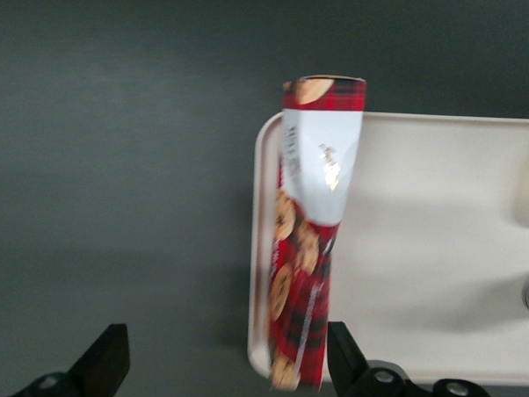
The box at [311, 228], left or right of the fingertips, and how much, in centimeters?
5.6 cm right.
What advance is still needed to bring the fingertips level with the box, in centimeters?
Around 8.4 cm.
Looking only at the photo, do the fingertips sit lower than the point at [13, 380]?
No.
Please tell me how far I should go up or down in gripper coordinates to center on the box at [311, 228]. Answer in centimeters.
2.9 cm up.
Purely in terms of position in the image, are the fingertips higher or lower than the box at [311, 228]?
Lower.
